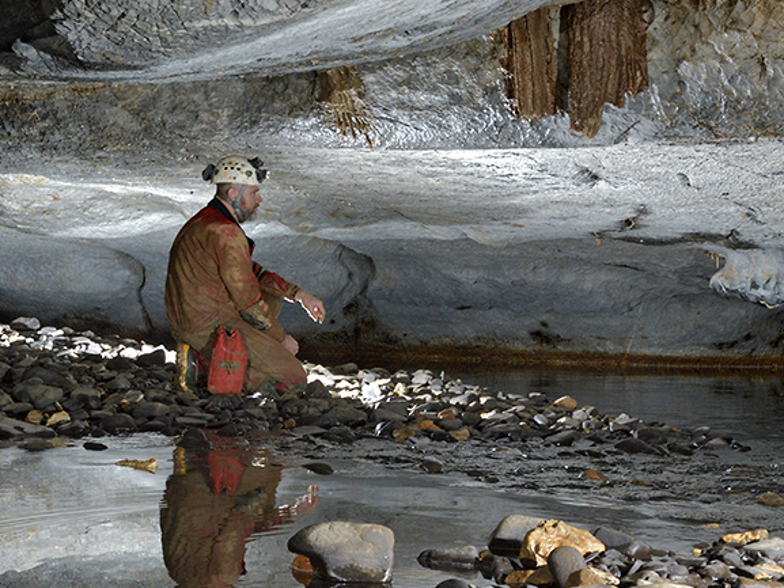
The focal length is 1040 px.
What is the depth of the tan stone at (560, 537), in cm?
302.7
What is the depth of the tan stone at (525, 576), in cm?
281.2
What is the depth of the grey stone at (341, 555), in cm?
280.5
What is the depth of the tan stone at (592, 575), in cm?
271.9
